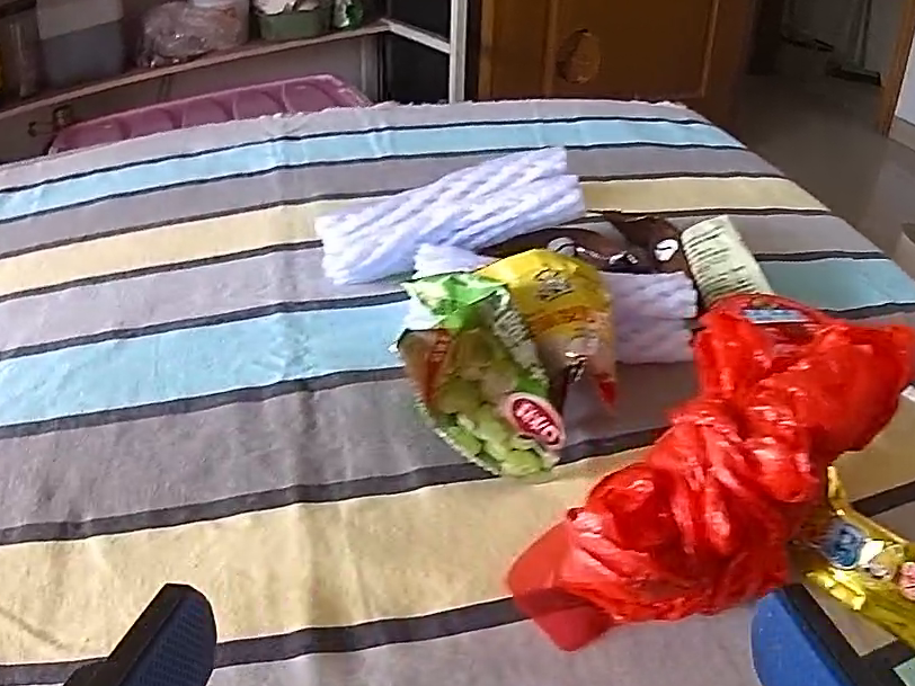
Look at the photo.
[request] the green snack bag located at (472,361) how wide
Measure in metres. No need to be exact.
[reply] 0.04 m
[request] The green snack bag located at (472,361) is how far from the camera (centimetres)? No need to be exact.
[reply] 20 cm
